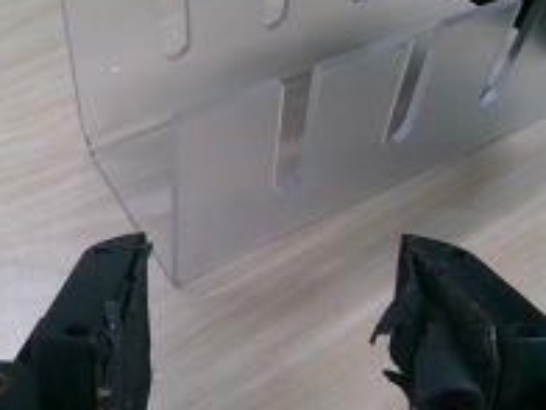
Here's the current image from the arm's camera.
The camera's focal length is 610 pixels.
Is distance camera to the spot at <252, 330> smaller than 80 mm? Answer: No.
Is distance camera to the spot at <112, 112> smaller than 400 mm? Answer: Yes.
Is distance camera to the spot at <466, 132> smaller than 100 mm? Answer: No.
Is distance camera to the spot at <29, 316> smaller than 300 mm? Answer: Yes.
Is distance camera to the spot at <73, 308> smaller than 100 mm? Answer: Yes.
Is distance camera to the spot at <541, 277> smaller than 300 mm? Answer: Yes.
